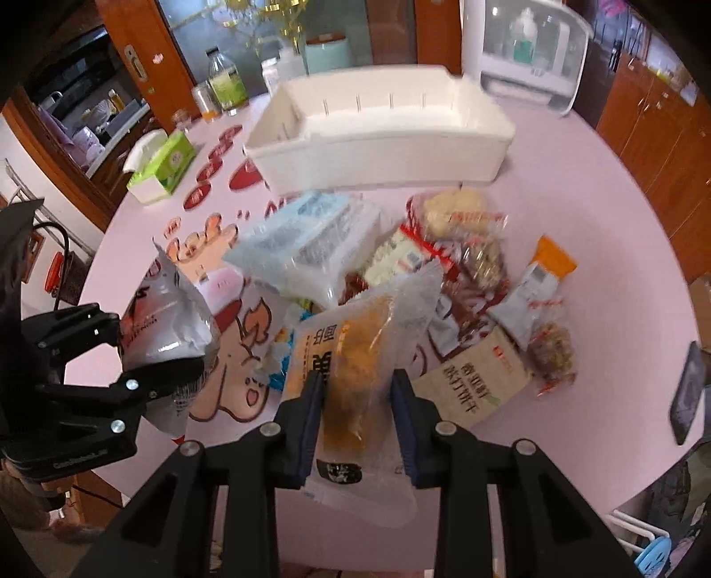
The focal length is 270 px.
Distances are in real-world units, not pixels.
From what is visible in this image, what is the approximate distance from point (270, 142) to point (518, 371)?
395 mm

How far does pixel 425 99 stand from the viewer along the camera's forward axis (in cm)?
37.3

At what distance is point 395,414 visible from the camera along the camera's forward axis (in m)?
0.10

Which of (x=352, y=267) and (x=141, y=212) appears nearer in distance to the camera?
(x=352, y=267)

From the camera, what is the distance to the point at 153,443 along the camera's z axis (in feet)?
0.71

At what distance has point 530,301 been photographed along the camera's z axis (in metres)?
0.21

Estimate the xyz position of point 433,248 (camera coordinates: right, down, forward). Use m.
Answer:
(0.077, -0.057, 0.258)

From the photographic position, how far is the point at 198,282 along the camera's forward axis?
0.959 feet

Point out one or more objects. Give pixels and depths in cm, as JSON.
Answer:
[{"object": "bin", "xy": [378, 147], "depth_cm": 25.3}]

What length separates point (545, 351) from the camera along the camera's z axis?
192 mm

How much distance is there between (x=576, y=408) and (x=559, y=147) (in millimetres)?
447

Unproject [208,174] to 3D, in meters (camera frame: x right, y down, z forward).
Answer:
(-0.264, -0.234, 0.390)

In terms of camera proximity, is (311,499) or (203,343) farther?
(311,499)

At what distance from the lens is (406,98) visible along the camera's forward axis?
1.232 ft

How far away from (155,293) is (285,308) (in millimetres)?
146

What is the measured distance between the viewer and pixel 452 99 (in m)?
0.36

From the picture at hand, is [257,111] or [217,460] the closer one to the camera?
[217,460]

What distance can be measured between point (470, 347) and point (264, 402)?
0.19 m
